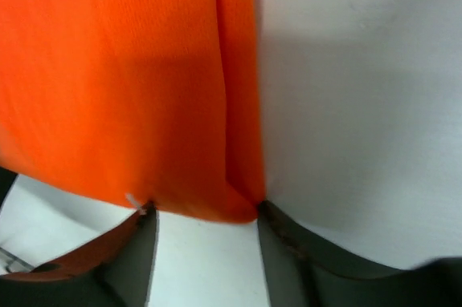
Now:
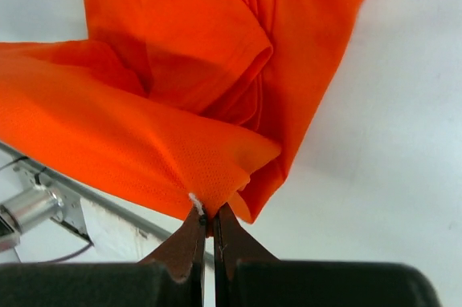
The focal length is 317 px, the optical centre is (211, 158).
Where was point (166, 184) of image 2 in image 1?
moved
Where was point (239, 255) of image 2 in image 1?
on the gripper
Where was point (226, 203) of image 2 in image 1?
on the gripper
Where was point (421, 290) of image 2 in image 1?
on the gripper
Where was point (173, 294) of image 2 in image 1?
on the gripper
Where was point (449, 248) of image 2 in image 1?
out of view
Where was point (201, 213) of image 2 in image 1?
on the gripper
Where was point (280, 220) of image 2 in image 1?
out of view
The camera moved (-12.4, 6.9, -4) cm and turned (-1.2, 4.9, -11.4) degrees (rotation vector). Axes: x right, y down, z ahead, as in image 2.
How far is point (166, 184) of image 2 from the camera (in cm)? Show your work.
Same point in image 1: it moved, so can't triangulate
Depth by eye ≈ 14.9 cm
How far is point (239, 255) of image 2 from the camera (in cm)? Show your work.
Same point in image 1: it moves with the camera, so can't triangulate
Depth by eye ≈ 8.3 cm
